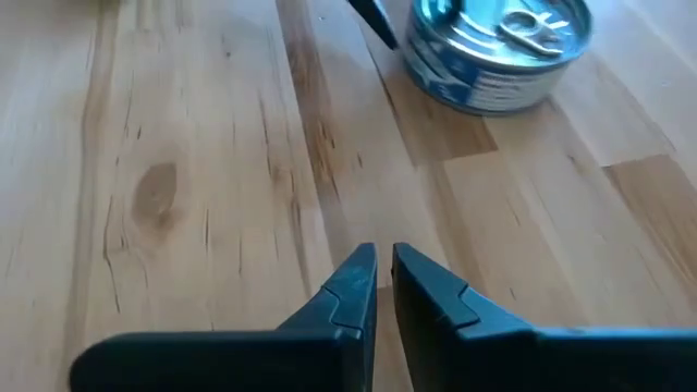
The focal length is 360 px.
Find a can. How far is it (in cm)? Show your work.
Position in the image: (490, 49)
Edge pixels: (404, 57), (577, 57)
Size in pixels = 577 − 404 = 173 px
True size ≈ 7.8 cm
Depth = focal length × true size / size in pixels = 360 × 7.8 / 173 = 16.2 cm
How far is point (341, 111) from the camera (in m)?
0.17
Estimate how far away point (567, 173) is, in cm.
16.1
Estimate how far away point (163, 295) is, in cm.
12.6
